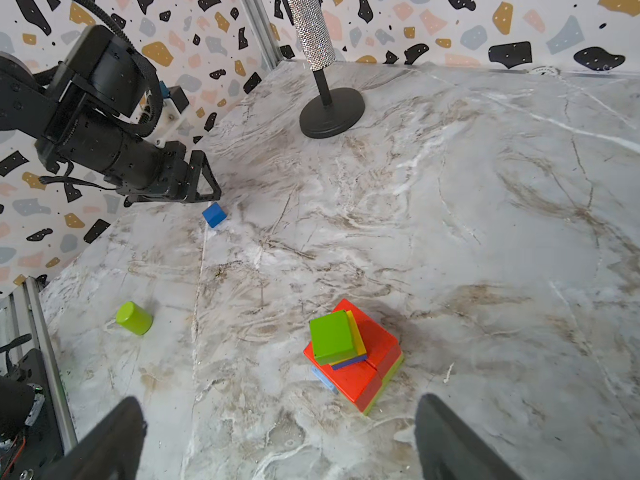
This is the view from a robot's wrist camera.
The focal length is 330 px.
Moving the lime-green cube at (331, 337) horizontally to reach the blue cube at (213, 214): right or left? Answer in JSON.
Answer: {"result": "left"}
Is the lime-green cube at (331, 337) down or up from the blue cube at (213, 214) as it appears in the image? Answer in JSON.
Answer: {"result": "down"}
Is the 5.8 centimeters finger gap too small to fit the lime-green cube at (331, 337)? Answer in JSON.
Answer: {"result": false}
